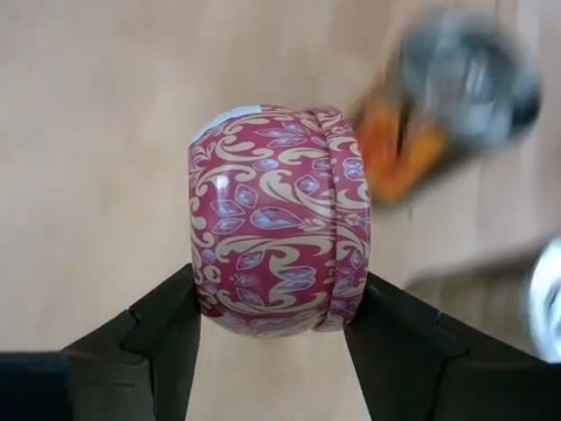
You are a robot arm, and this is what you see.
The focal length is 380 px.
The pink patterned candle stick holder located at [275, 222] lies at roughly 8.0 cm from the camera.
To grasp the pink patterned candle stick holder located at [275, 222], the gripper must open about 3.9 cm.
